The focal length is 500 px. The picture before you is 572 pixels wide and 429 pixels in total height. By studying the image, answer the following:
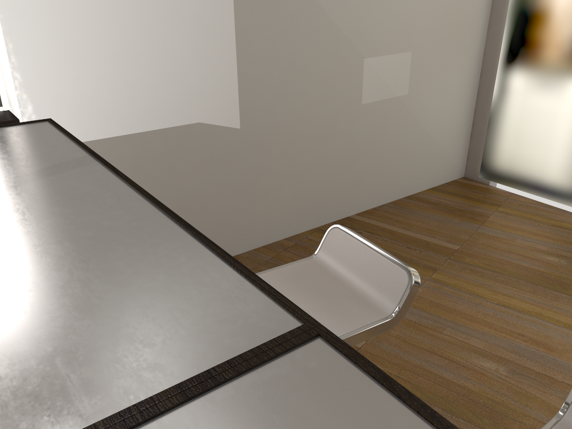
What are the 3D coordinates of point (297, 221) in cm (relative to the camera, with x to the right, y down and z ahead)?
(8, 4, 341)

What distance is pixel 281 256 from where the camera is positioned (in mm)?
3177

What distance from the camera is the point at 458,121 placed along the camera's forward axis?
415cm

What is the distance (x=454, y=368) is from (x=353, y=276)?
104 centimetres

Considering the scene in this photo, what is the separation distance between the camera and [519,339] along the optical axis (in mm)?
2439

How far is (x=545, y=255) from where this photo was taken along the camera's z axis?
10.5 ft

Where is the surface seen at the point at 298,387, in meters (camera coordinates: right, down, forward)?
(0.01, 0.21, 0.61)

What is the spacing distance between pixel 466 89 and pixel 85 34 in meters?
2.99

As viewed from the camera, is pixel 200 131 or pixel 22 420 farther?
pixel 200 131

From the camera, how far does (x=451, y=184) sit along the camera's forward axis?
430 centimetres

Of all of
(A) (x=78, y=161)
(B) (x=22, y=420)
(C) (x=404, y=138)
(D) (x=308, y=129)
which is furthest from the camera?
(C) (x=404, y=138)

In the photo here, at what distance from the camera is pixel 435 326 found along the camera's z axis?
253 cm

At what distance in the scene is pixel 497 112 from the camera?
13.3ft

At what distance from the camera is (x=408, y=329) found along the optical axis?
2505mm

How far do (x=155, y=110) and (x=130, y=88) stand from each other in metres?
0.17

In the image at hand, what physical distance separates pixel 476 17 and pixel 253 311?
3.81 metres

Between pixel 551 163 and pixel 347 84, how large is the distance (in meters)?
1.76

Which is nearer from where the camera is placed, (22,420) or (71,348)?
(22,420)

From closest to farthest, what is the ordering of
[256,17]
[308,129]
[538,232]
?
[256,17], [308,129], [538,232]

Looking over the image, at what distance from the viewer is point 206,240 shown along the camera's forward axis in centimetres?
94

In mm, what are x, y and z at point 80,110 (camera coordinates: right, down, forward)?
(-949, -481, 2323)

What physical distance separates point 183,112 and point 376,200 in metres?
1.78

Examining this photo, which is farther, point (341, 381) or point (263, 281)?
point (263, 281)
